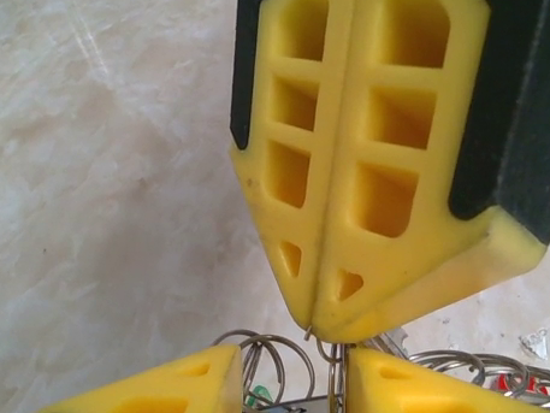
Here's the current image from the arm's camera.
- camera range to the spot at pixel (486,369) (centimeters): 23
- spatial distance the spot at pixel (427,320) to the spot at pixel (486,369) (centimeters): 4
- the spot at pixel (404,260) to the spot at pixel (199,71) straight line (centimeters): 39
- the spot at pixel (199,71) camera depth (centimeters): 42
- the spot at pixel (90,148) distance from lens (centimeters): 38
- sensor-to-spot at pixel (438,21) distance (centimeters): 6
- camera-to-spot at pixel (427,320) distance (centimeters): 26
